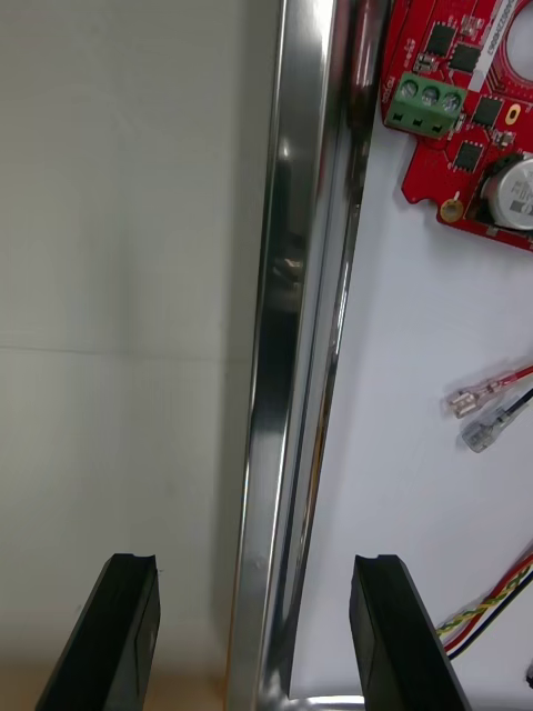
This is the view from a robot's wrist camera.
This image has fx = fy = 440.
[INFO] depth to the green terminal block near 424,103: 10 centimetres.
